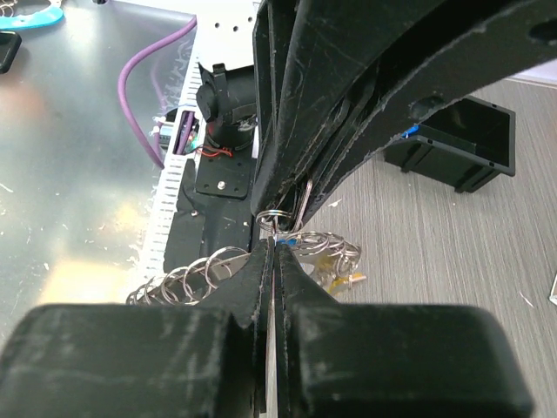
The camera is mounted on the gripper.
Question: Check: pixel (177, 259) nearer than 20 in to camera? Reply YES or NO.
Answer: YES.

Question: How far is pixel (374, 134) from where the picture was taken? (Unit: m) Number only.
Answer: 0.098

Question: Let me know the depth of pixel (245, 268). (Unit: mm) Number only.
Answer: 108

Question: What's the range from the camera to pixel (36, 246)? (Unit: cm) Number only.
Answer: 39.5

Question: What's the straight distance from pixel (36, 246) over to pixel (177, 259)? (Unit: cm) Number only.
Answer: 16.2

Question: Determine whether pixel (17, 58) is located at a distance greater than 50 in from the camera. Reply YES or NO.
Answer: NO.

